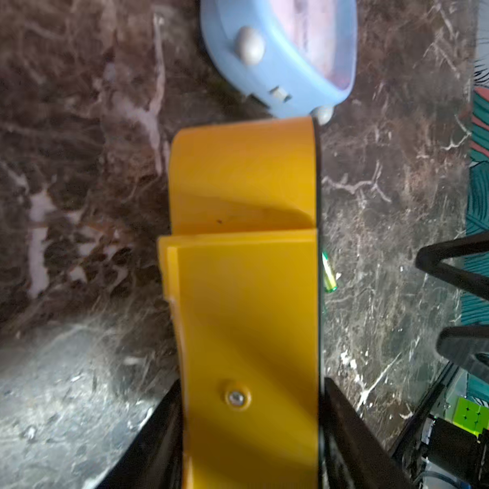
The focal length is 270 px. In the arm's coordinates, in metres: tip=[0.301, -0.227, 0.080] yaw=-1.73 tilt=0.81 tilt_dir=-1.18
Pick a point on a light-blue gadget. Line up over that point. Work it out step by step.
Light-blue gadget: pixel (282, 46)
Spot straight below the gripper: (252, 392)
Offset right in the image ≈ 0.033 m
Offset up in the image ≈ 0.127 m
Image right, in the arm's axes = (cos(yaw), sin(yaw)) = (cos(-1.73), sin(-1.73)) = (-0.159, -0.987)
Image up, in the arm's axes = (-sin(yaw), cos(yaw)) = (0.987, -0.159)
Move = offset right · image right + offset up · image up = 0.033 · (-0.159, -0.987) + 0.127 · (0.987, -0.159) = (0.120, -0.053) m
Target = tip + move = (0.301, -0.227) + (0.120, -0.053) = (0.421, -0.280) m
Length of the move = √(0.120² + (-0.053)²) = 0.131 m
Already lined up (within 0.02 m)? 0.131 ≥ 0.02, so no
